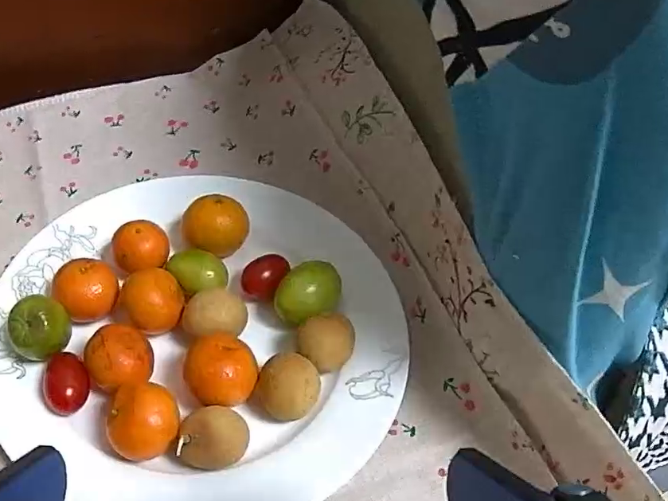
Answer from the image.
1. Along the viewing direction, how far away is the red cherry tomato at pixel (66,383)?
Options: 25 cm | 15 cm
25 cm
2. Distance between the tan round fruit at pixel (287,387) and the white plate at pixel (292,466) please
Options: 3 cm | 10 cm | 6 cm
3 cm
3. Which of these two is further from the camera: the blue garment at pixel (611,142), the tan round fruit at pixel (287,387)?
Options: the blue garment | the tan round fruit
the tan round fruit
4. Looking at the tan round fruit at pixel (287,387), how wide is it? I need it in centimetres. Round it.
3 cm
5. distance from camera to the white plate at pixel (292,466)?
Options: 36 cm | 16 cm | 54 cm | 24 cm
24 cm
